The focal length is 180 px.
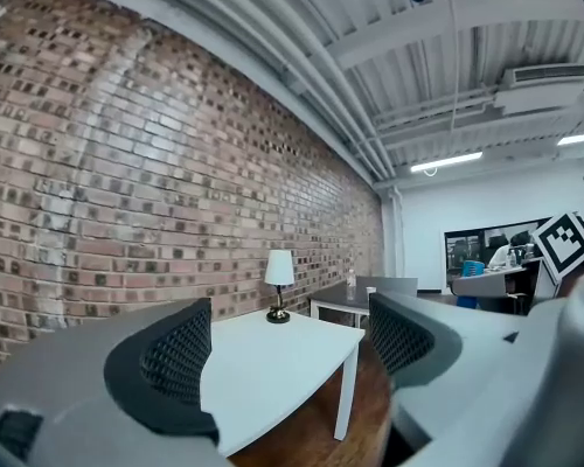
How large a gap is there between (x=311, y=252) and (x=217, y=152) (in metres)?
1.06

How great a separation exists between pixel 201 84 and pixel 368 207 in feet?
10.18

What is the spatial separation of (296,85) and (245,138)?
0.92 meters

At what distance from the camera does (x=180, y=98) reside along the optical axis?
25.88 inches

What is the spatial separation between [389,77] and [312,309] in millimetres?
2579

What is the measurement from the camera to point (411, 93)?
60.92 inches

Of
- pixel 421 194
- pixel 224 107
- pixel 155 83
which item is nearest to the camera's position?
pixel 155 83

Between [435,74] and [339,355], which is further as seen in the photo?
[435,74]

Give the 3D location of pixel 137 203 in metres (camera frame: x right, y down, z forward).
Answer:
(-0.624, -0.103, 0.573)

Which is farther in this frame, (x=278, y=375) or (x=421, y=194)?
(x=421, y=194)

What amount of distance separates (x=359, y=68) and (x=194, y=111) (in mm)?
1777

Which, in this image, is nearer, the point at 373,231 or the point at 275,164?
the point at 275,164

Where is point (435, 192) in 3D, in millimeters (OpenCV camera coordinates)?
(3277, -871, 3278)

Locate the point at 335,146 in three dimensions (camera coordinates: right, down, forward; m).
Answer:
(0.564, -1.112, 2.050)

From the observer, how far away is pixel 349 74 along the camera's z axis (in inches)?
55.35

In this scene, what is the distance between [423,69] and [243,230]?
8.119ft

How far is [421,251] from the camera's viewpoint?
3470 millimetres

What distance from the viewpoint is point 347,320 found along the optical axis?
2.09 m

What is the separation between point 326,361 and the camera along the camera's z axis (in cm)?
57.1

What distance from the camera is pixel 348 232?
2.22m

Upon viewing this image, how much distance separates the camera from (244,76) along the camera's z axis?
3.159 feet

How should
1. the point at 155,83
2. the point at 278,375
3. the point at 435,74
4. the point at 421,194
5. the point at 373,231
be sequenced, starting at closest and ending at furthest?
the point at 278,375, the point at 155,83, the point at 435,74, the point at 373,231, the point at 421,194

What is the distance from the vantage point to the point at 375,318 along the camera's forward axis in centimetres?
8.3
